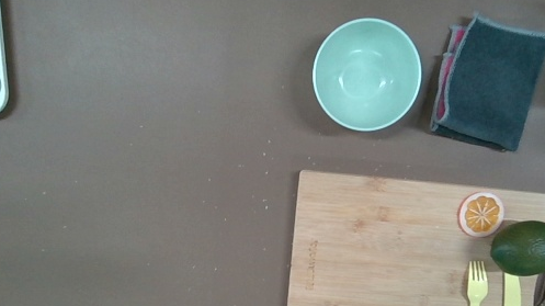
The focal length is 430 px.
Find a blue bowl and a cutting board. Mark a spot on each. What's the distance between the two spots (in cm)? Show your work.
Blue bowl: pixel (366, 76), depth ≈ 50.6 cm
Cutting board: pixel (383, 253), depth ≈ 54.8 cm
Offset in the image plane ≈ 21.8 cm
Depth offset = 54.8 - 50.6 = 4.2 cm
Straight-line distance = √(offset in the image plane² + depth offset²) = √(21.8² + 4.2²) = 22.2 cm
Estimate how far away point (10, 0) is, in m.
0.506
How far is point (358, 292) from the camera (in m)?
0.558
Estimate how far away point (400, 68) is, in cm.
48.5
